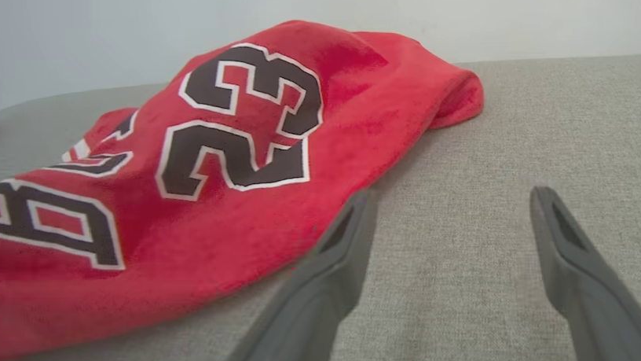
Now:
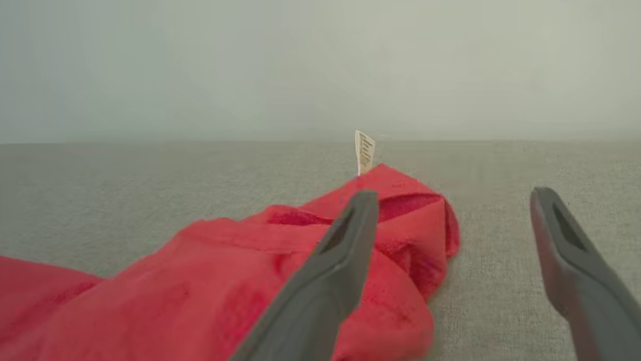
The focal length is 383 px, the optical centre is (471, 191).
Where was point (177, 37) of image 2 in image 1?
out of view
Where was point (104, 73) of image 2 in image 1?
[155, 17]
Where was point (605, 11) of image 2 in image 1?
out of view
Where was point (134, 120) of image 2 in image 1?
[180, 63]
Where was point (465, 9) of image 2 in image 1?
out of view
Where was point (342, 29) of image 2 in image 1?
out of view
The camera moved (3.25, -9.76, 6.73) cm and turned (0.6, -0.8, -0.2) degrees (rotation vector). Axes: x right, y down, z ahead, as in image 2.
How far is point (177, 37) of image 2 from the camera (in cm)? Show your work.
In image 1: out of view, so can't triangulate
Estimated depth ≈ 46.4 cm
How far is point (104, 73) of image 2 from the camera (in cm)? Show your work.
In image 1: (155, 17)
Lens distortion: too large to triangulate
Estimated depth ≈ 50.1 cm
